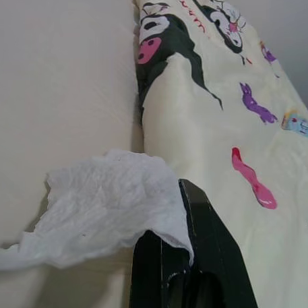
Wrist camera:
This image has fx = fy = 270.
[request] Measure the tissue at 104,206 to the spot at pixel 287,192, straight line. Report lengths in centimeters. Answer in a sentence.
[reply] Taking depth into account, the tissue at 104,206 and the spot at pixel 287,192 are 28.1 centimetres apart.
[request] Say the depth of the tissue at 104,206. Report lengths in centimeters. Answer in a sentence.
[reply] The distance from the camera to the tissue at 104,206 is 9.5 centimetres.
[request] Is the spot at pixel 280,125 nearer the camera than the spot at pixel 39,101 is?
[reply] no
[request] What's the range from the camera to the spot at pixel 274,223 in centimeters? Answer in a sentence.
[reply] Along the camera's viewing axis, the spot at pixel 274,223 is 23.8 centimetres out.
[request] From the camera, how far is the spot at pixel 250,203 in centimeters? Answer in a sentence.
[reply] The range from the camera to the spot at pixel 250,203 is 22.8 centimetres.
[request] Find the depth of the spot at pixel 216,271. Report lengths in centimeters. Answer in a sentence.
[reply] The scene depth at the spot at pixel 216,271 is 6.6 centimetres.
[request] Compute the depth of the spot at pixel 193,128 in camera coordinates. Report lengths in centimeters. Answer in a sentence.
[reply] The z-distance from the camera to the spot at pixel 193,128 is 21.4 centimetres.
